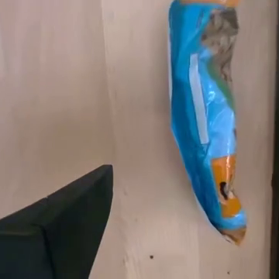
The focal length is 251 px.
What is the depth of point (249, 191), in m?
0.160
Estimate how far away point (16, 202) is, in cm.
12.9
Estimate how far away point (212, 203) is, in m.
0.122
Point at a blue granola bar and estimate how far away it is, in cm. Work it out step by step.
Pixel: (209, 116)
Edge pixels: (170, 123), (235, 120)
Size in the image = sqrt((235 - 170)^2 + (123 - 120)^2) = 65 px
Actual size ≈ 3.3 cm
Depth = focal length * actual size / size in the image = 251 * 3.3 / 65 = 12.7 cm
